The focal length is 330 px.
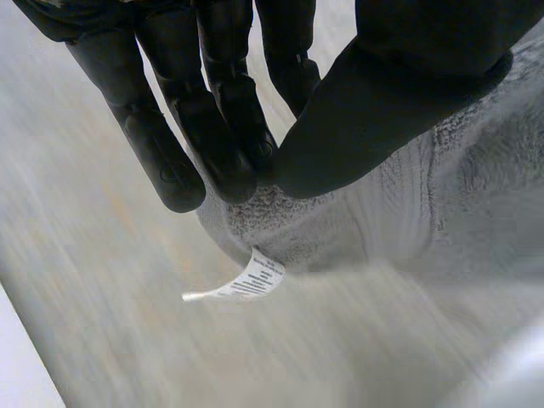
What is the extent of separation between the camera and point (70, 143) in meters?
0.616

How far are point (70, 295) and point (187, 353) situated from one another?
21.9 centimetres

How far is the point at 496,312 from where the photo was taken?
1.853 ft

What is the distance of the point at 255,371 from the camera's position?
0.535 metres

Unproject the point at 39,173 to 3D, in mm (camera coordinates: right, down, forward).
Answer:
(-424, -60, 601)

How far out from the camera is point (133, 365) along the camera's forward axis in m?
0.532

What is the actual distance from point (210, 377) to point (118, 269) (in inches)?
9.28

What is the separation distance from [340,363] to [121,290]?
382 millimetres

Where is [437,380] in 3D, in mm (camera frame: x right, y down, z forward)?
(268, 283, 538)

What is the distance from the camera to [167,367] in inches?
20.97

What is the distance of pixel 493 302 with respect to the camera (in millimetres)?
569

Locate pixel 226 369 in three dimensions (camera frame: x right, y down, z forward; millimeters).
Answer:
(-75, 262, 535)

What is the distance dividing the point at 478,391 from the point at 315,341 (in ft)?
0.900

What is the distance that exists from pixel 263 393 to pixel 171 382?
147mm

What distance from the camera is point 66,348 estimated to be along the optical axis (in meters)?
0.535

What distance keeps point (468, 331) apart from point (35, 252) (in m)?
0.749

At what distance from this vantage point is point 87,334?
0.541m

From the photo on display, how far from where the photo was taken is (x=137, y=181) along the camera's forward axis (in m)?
0.607
